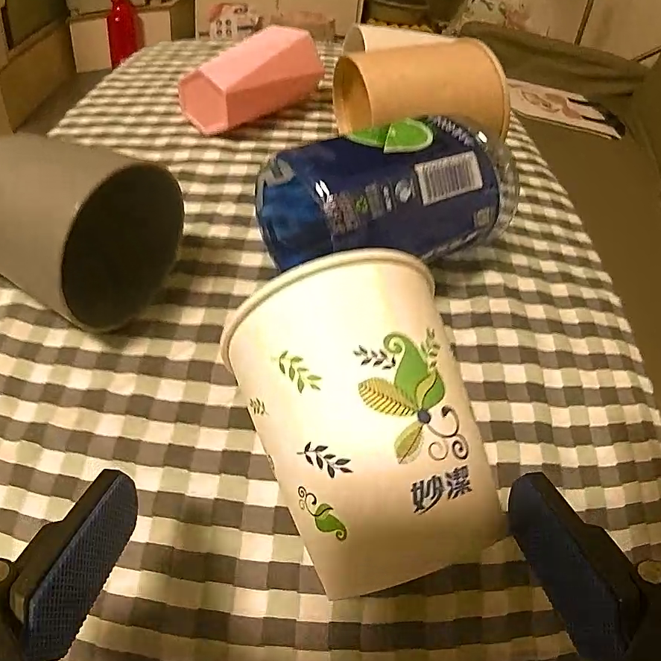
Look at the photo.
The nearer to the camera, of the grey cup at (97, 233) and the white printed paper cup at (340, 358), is the white printed paper cup.
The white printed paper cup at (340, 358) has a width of 54 mm.
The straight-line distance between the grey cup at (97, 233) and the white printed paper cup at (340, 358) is 151 mm.
